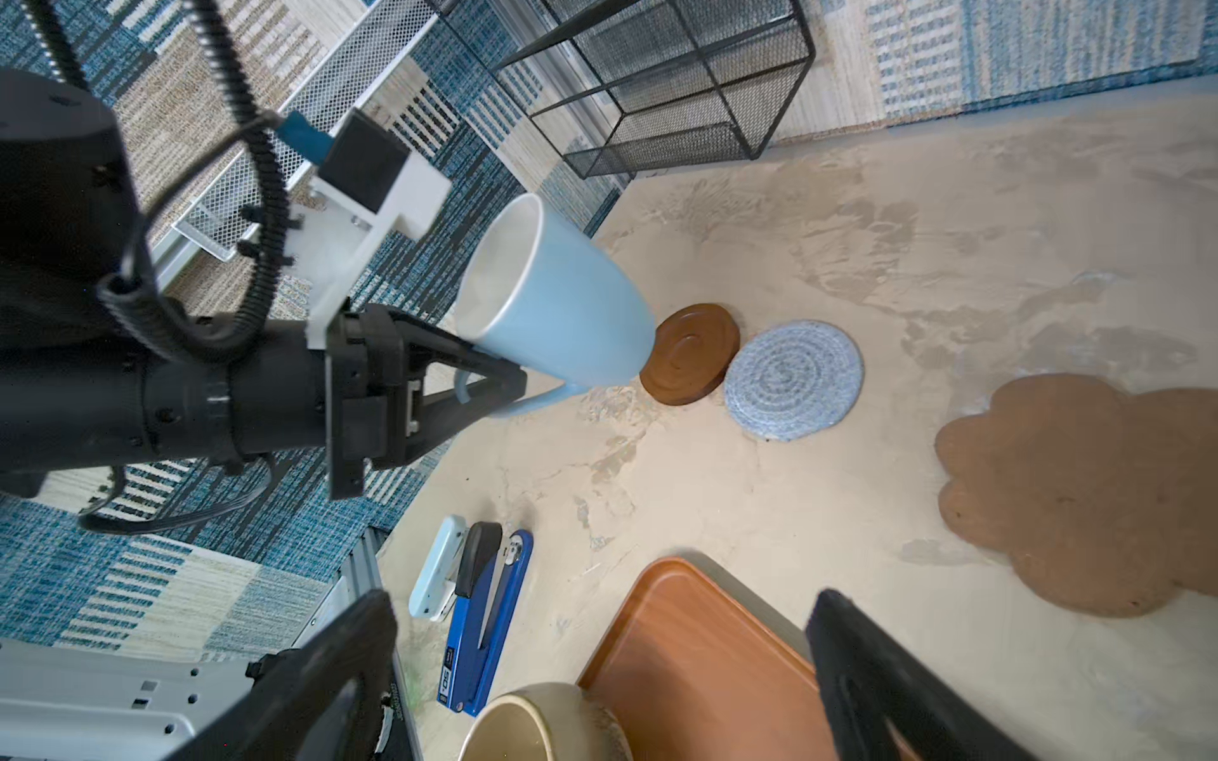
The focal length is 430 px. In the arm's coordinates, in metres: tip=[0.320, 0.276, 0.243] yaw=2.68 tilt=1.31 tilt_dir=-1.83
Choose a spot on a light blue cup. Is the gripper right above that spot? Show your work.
Light blue cup: pixel (559, 309)
Going straight down, the gripper lands at: (858, 732)
Gap right in the picture ≈ -0.035 m
Gap up in the picture ≈ 0.146 m
Picture right, in the arm's axes = (cos(yaw), sin(yaw)) = (cos(2.68), sin(2.68)) = (-0.895, 0.445)
Picture up, in the arm's axes = (-sin(yaw), cos(yaw)) = (-0.445, -0.895)
Move = gap right × picture right + gap up × picture up = -0.035 × (-0.895, 0.445) + 0.146 × (-0.445, -0.895) = (-0.034, -0.146) m
New position = tip + move = (0.320, 0.276) + (-0.034, -0.146) = (0.286, 0.130) m
Length of the move = √((-0.034)² + (-0.146)²) = 0.150 m
Lined up (within 0.02 m)? 0.150 ≥ 0.02, so no
